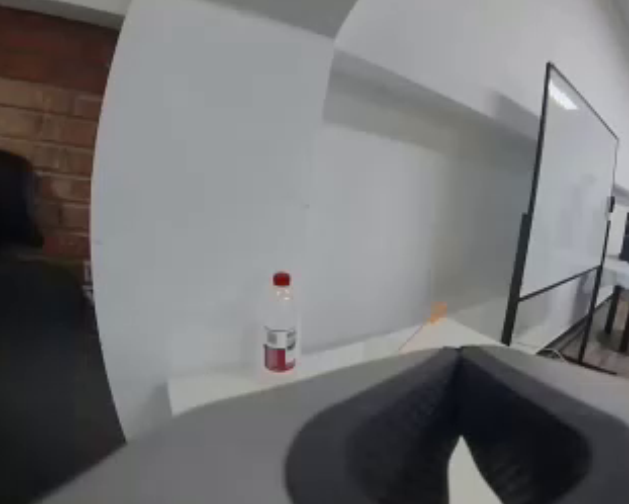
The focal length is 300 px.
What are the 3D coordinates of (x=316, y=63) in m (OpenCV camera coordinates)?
(-0.021, -0.419, 0.632)

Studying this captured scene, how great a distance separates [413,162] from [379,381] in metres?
1.029

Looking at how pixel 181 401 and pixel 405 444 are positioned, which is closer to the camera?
pixel 405 444

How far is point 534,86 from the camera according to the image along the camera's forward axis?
1.022m

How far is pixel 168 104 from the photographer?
1.771 ft

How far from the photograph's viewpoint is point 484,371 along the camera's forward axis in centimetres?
8.3

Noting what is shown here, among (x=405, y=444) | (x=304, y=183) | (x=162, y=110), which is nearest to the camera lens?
(x=405, y=444)

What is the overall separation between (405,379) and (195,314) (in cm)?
60.8

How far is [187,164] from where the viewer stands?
0.577 metres

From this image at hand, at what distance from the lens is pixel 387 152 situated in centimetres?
95.3

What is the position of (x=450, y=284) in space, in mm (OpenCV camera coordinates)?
(543, 149, 1180)

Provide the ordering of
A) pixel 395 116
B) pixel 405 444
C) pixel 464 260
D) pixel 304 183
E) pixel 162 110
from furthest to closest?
1. pixel 464 260
2. pixel 395 116
3. pixel 304 183
4. pixel 162 110
5. pixel 405 444

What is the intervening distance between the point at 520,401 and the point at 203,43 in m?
0.698

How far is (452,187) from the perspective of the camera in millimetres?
1093

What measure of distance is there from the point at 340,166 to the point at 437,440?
2.874 ft

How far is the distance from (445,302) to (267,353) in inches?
33.15

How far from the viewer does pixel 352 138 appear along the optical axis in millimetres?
900

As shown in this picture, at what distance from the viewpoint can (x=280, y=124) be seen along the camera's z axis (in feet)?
2.075

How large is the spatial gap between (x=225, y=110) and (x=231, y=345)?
46.3cm

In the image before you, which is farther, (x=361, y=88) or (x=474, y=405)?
(x=361, y=88)

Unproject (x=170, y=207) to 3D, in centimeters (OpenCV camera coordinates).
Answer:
(-26.5, -7.3, 58.0)

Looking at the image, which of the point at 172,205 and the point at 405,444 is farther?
the point at 172,205

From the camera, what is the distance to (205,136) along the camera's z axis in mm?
580
